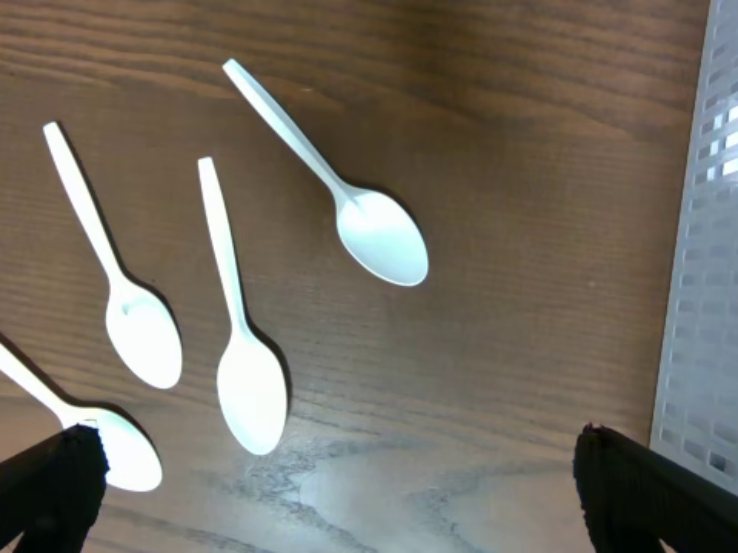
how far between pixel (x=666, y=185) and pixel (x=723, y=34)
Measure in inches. 3.2 in
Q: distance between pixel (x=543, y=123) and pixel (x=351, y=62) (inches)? 4.5 in
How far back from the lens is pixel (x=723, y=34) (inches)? 10.8 in
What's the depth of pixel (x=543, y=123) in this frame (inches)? 11.3 in
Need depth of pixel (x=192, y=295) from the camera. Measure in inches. 11.0 in
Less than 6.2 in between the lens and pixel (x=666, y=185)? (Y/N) N
